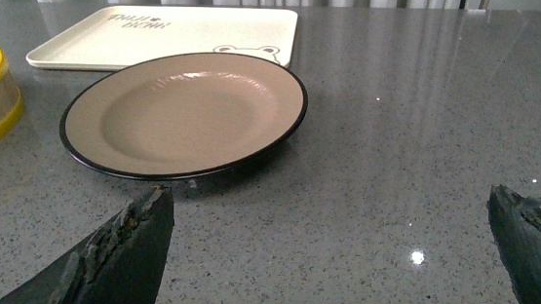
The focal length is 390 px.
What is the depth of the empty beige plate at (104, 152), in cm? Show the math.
Physical size: about 21.6 cm
Opposite edges: (59, 134), (307, 100)
Apparent size = sqrt((307 - 59)^2 + (134 - 100)^2) = 250 px
Distance = focal length * physical size / apparent size = 390 * 21.6 / 250 = 33.7 cm
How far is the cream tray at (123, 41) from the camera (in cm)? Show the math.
Physical size: about 38.3 cm
Opposite edges: (51, 38), (293, 38)
Apparent size = 293 - 51 = 242 px
Distance = focal length * physical size / apparent size = 390 * 38.3 / 242 = 61.7 cm
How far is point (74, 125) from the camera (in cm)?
33.7
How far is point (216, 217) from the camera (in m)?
0.304
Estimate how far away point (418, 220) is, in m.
0.301
